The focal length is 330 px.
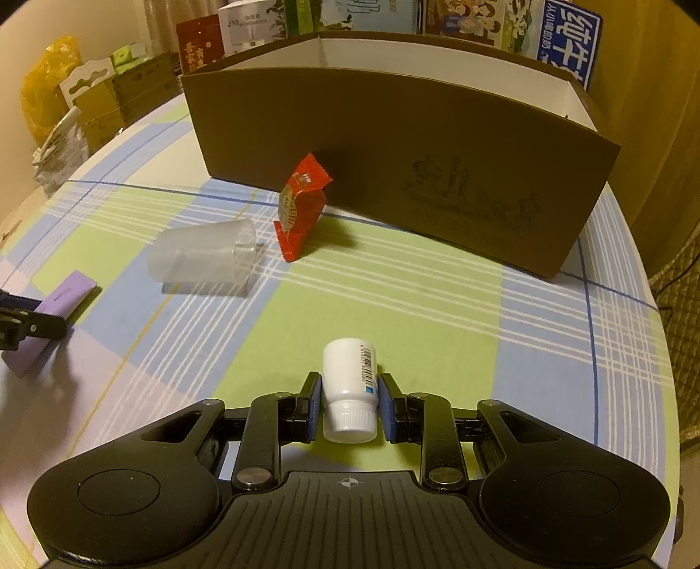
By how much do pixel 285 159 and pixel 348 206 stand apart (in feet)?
0.216

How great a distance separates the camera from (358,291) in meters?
0.213

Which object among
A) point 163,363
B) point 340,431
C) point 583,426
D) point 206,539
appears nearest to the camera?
point 206,539

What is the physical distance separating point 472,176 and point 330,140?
0.102 meters

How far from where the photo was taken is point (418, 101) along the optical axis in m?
0.163

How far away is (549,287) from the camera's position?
0.211 meters

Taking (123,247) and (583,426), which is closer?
(583,426)

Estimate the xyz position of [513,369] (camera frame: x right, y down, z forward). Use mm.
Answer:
(97, 40, 175)

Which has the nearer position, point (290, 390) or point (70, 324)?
point (290, 390)

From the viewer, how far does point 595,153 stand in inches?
5.08

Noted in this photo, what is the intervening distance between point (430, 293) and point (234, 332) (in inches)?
5.08

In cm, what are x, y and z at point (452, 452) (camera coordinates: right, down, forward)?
(2.3, 3.4, 6.6)

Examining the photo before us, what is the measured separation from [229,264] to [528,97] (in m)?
0.379

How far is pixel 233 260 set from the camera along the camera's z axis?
205 millimetres

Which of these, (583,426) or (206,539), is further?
(583,426)

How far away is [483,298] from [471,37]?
437 mm

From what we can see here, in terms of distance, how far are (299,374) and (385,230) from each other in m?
0.132

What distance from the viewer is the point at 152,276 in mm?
209

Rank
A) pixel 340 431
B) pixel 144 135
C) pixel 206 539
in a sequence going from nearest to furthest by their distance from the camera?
pixel 206 539 < pixel 340 431 < pixel 144 135

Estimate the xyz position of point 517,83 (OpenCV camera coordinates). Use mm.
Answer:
(199, -262, 288)

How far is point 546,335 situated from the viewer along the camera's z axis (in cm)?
18.8

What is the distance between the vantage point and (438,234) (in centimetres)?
23.6

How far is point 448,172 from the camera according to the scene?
191mm
